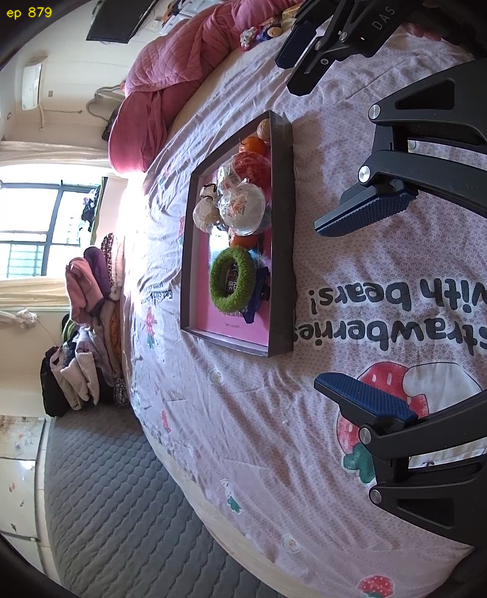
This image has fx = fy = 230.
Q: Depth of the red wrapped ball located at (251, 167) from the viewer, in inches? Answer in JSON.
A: {"estimate_in": 9.1}
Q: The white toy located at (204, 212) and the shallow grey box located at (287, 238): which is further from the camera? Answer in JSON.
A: {"estimate": "white toy"}
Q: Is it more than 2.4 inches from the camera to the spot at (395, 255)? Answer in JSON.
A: {"estimate": true}
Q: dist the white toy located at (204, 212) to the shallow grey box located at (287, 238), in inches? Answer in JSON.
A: {"estimate_in": 5.4}
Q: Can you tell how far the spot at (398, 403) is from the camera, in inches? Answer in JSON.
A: {"estimate_in": 2.7}
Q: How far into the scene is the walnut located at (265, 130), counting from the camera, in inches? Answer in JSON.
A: {"estimate_in": 8.8}
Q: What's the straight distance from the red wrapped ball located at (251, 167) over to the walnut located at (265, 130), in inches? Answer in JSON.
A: {"estimate_in": 2.3}
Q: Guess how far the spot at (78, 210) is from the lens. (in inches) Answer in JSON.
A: {"estimate_in": 96.5}
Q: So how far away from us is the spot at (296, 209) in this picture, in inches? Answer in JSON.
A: {"estimate_in": 9.0}
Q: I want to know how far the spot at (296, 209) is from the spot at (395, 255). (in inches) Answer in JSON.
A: {"estimate_in": 4.7}
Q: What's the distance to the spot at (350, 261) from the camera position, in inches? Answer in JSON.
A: {"estimate_in": 7.1}
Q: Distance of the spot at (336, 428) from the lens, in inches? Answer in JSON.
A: {"estimate_in": 7.1}
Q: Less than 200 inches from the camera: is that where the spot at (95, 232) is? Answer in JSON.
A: {"estimate": true}
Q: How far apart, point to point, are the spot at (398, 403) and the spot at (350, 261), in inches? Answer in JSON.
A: {"estimate_in": 5.3}
